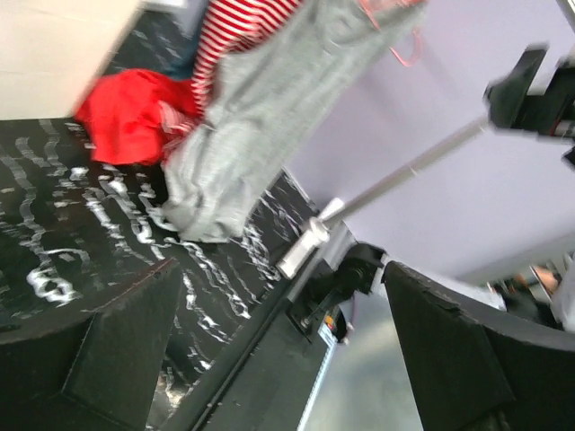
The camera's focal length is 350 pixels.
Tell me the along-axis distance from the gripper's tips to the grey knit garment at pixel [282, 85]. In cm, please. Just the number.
40.6
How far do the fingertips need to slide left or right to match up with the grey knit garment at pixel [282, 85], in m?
0.010 to the left
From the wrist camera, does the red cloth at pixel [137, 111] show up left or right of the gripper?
left
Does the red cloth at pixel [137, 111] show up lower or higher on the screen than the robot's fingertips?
higher
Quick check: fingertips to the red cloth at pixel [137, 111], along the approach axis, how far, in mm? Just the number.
334
